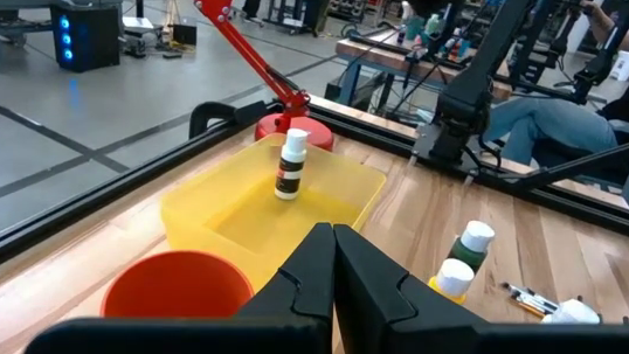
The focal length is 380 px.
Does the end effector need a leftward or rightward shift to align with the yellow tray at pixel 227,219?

Left.

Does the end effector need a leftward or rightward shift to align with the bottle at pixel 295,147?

Left.

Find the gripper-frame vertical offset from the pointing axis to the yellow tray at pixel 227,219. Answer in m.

Down: 0.156m.

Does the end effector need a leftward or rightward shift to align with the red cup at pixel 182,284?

Left.

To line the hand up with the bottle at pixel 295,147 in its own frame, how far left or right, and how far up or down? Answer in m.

Left: 0.013m and down: 0.073m.

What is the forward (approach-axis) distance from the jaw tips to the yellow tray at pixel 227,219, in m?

Approx. 0.347m.

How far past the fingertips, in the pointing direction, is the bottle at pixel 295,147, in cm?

Approx. 39.1cm.

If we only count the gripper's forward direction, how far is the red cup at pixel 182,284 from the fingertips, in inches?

Approx. 5.0in.

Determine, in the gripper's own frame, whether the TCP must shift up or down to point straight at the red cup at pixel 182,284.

Down.

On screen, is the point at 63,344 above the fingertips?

No.

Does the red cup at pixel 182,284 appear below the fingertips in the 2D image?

Yes.

